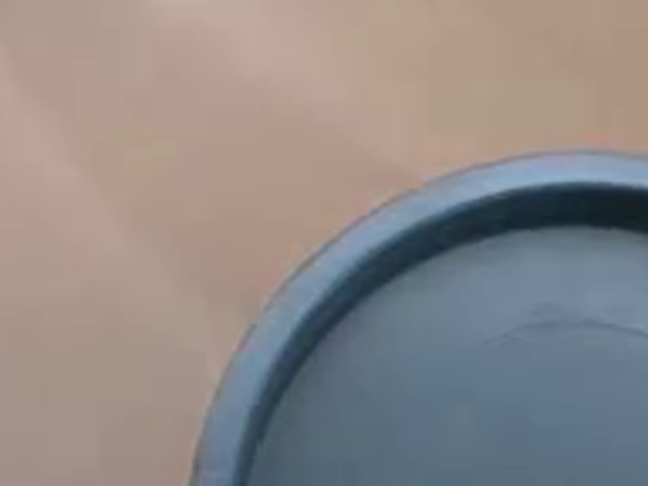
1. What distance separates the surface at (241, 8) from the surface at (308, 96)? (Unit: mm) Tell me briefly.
~15mm
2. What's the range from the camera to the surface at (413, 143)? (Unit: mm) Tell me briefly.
147mm from the camera.
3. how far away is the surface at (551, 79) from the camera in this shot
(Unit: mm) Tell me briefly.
153mm.
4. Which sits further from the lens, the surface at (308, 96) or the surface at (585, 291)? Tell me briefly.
The surface at (308, 96), I'd say.
